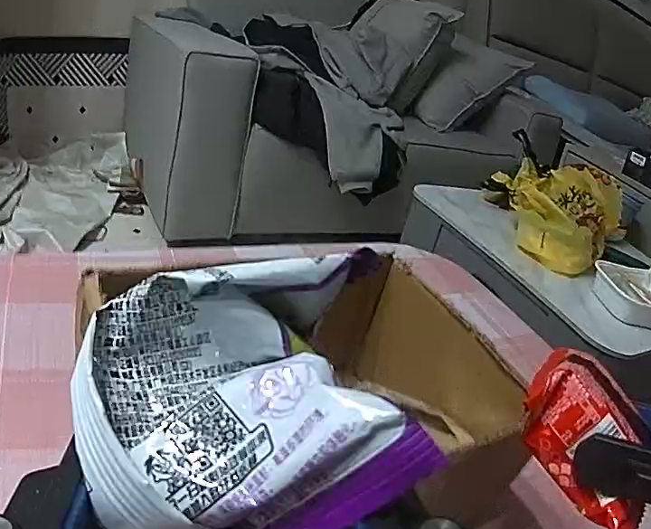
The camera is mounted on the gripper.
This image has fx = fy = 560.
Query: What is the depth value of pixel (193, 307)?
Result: 3.8 in.
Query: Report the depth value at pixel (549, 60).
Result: 116.2 in.
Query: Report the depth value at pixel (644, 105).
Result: 118.8 in.
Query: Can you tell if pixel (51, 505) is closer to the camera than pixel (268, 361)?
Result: Yes.
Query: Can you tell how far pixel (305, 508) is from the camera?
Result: 3.2 in.
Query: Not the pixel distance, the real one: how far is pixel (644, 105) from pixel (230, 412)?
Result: 147.3 in.
